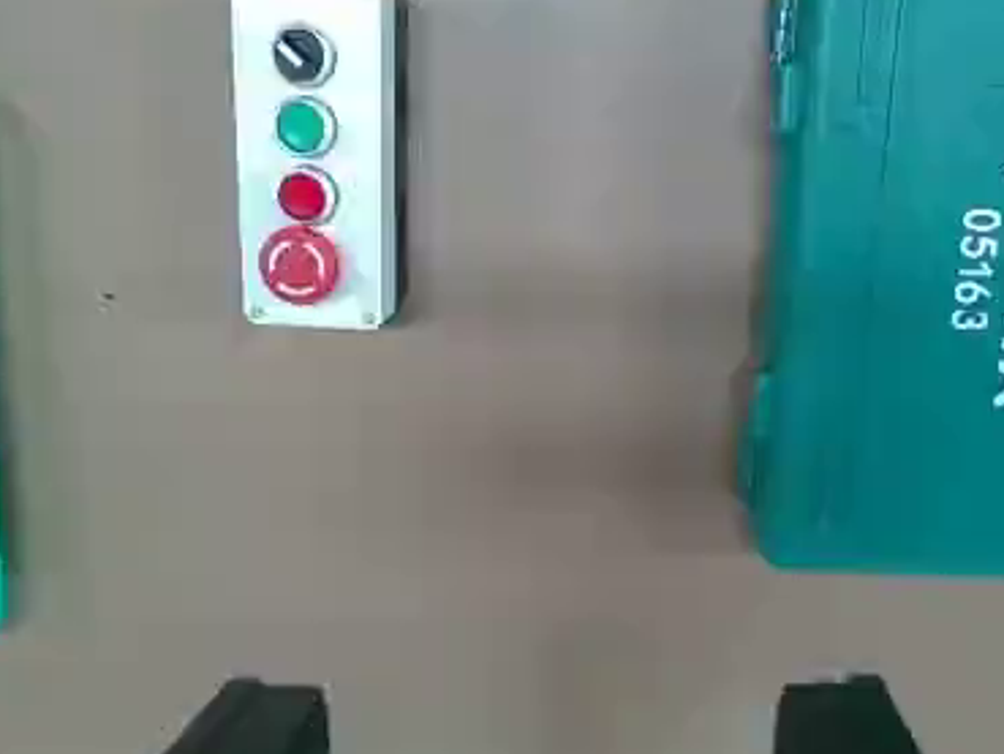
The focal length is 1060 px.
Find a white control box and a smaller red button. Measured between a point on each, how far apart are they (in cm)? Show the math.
White control box: at (311, 42), depth ≈ 49.0 cm
Smaller red button: at (306, 200), depth ≈ 51.0 cm
Offset across the image ≈ 7.1 cm
Depth offset = 51.0 - 49.0 = 2.0 cm
Distance = √(offset across the image² + depth offset²) = √(7.1² + 2.0²) = 7.4 cm
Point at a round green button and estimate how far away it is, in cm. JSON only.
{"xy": [306, 123], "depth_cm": 50.1}
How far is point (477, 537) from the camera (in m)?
0.643
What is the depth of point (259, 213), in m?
0.517
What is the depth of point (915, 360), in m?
0.534
